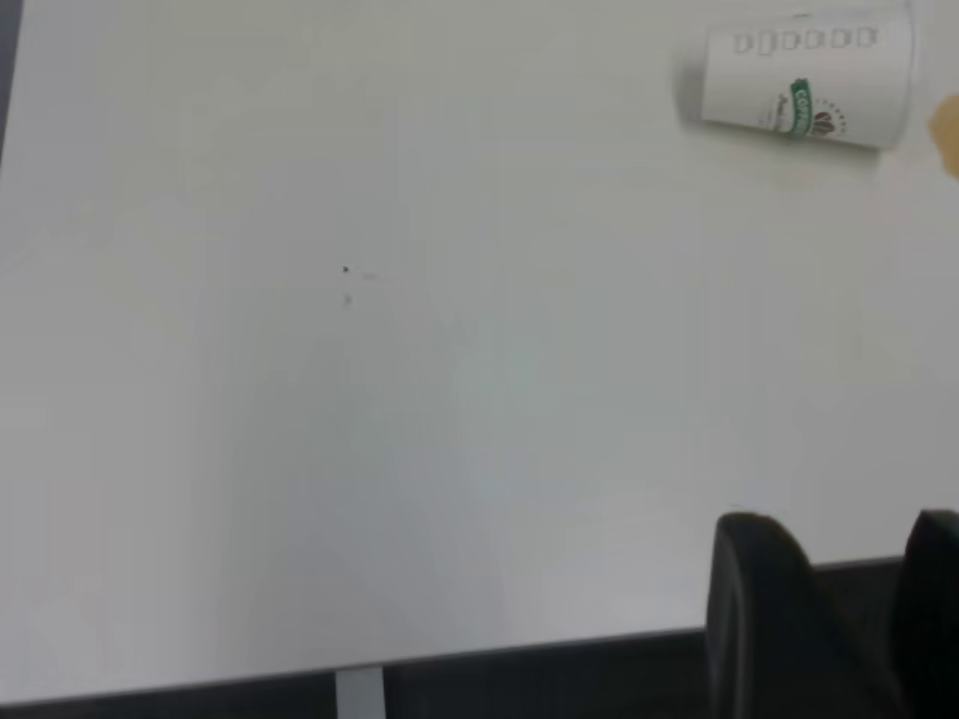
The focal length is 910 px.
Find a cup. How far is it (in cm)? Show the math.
Location: (827, 75)
Edges: (704, 60), (910, 79)
Size in the image = sqrt((910 - 704)^2 + (79 - 60)^2) = 207 px
Physical size ≈ 12.3 cm
Depth = focal length * physical size / size in the image = 910 * 12.3 / 207 = 54.1 cm
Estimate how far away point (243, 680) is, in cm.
48.1
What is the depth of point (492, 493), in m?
0.520
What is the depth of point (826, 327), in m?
0.565
